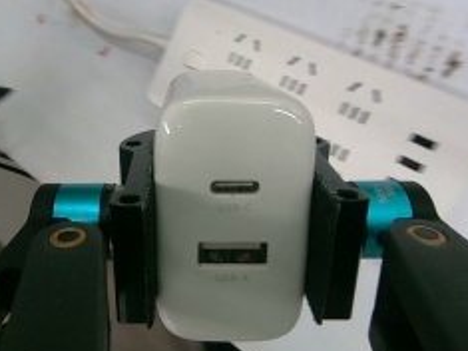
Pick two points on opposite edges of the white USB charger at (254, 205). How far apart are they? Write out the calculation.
Physical span ≈ 3.0 cm
Endpoints: (158, 205), (309, 205)
Span in pixels = 309 - 158 = 151 px
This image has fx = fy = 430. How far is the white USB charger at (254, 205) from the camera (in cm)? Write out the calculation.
Distance from the camera = focal length × physical span / span in pixels = 430 × 3.0 / 151 = 8.5 cm
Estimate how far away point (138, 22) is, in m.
0.38
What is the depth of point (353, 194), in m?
0.08
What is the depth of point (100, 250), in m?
0.07
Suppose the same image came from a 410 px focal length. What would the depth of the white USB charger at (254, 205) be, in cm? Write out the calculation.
Distance from the camera = focal length × physical span / span in pixels = 410 × 3.0 / 151 = 8.1 cm
